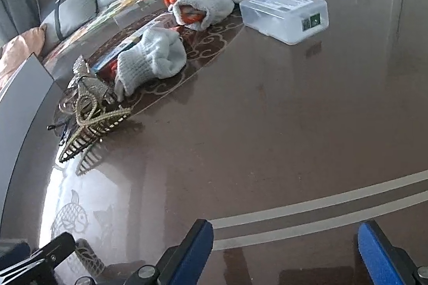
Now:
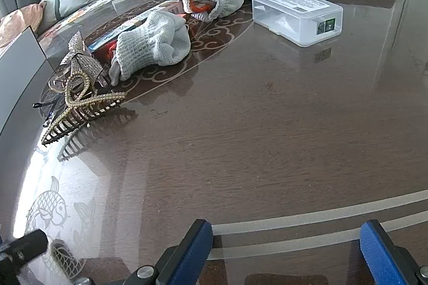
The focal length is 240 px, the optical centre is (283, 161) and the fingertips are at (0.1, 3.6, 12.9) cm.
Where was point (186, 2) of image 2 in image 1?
[178, 15]
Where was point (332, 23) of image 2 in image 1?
[317, 18]
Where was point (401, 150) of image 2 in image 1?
[395, 135]
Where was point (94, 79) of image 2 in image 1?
[101, 98]
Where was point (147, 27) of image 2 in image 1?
[143, 45]
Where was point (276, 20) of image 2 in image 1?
[264, 22]
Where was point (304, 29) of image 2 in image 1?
[290, 28]
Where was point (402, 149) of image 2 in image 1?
[396, 133]
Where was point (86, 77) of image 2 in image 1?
[94, 97]
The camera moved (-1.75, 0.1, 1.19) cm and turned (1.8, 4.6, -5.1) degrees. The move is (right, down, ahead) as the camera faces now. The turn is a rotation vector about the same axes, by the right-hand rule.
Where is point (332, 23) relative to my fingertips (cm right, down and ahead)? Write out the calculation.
Match in image 1: (317, 18)
Lens distortion: large, but it has little effect on this depth
Without the rotation = (317, 18) rotated by (-1.8, -4.6, 5.1) degrees = (309, 32)
Shift in x = 309 − 332 = -23 px
Pixels from centre = 309 − 283 = 26 px
Depth = (focal length × move right − pixels from centre × move ahead) ÷ shift = (240 × (-1.75) − 26 × 1.19) ÷ (-23) = (-420 − 30.94) ÷ (-23) = -450.94 ÷ (-23) = 19.6 cm
Right of the camera ≈ 4.6 cm
Down from the camera ≈ -13.0 cm
From the fingertips = (right, down, depth) − fingertips = (4.6, -13.0, 19.6) − (0.1, 3.6, 12.9) = (4.5, -16.6, 6.7) cm
If I closed now, would that point be between the fingertips? no
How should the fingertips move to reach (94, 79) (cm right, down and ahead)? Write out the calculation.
Match in image 1: (101, 98)
Lens distortion: too large to triangulate
Depth ≈ 16.4 cm
Right of the camera ≈ -17.8 cm
Down from the camera ≈ -7.7 cm
From the fingertips = (right, down, depth) − fingertips = (-17.8, -7.7, 16.4) − (0.1, 3.6, 12.9) = (-17.9, -11.3, 3.5) cm
If I closed now, would that point be between the fingertips? no
